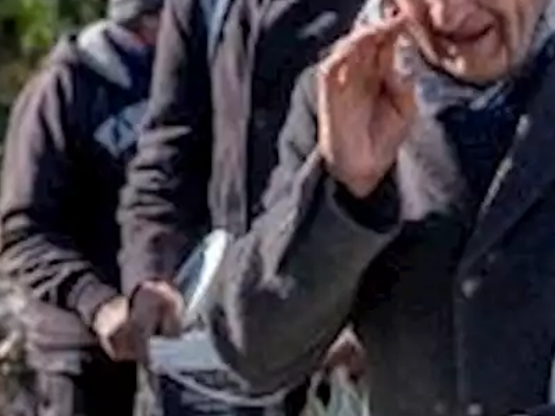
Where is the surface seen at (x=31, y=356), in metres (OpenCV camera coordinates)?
(-0.53, 0.32, 4.38)

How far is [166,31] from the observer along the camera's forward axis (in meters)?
3.28

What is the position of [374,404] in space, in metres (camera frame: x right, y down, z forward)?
(0.11, 0.22, 2.20)

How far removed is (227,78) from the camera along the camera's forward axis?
122 inches

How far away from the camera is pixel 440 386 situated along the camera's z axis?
6.89 feet

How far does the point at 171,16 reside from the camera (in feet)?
10.7

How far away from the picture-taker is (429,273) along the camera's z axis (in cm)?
207

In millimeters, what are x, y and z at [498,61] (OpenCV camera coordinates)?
(226, -150, 2037)

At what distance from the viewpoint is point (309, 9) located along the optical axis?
9.92 ft

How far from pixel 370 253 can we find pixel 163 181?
129cm

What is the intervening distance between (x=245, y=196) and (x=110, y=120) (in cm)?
111

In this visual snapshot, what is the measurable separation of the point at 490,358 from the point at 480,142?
0.22 metres

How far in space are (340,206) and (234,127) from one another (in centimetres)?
114

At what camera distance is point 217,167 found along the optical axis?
3.14 meters

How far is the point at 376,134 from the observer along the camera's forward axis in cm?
195

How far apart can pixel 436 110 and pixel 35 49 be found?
1494cm

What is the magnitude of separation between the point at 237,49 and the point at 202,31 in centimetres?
13

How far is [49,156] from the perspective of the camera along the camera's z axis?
13.5ft
